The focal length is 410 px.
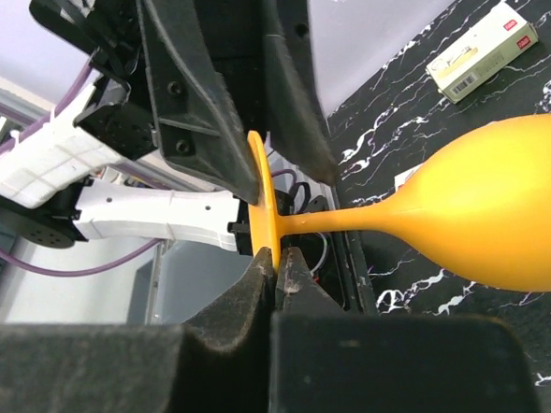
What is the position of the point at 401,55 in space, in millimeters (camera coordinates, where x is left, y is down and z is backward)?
(-199, -237, -624)

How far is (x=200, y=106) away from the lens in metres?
0.188

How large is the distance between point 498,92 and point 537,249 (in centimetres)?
38.4

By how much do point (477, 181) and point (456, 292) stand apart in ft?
0.938

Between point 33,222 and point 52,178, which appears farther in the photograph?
point 33,222

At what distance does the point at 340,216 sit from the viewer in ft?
0.531

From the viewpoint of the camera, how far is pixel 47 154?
1.283 ft

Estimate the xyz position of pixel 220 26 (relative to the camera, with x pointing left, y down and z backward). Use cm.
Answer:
(2.7, -9.0, -20.4)

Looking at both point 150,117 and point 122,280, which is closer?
point 150,117

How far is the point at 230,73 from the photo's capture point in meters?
0.214

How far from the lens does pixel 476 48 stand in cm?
46.0

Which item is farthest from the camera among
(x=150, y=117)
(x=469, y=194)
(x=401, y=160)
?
(x=401, y=160)

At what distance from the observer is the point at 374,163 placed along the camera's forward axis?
0.570 m

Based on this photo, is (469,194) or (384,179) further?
(384,179)

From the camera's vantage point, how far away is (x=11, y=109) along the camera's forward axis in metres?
0.686

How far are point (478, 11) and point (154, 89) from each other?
0.519 m

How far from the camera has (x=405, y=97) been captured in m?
0.577

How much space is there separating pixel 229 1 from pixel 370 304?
37.5 cm

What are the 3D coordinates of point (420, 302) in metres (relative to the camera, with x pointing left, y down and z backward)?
(-0.155, 0.102, -0.423)

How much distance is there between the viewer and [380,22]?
0.627 metres

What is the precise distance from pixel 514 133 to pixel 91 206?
46.5 centimetres

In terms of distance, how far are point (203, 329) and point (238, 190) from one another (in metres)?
0.100

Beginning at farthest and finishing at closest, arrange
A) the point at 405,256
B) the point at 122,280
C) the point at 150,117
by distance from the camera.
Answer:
1. the point at 122,280
2. the point at 405,256
3. the point at 150,117
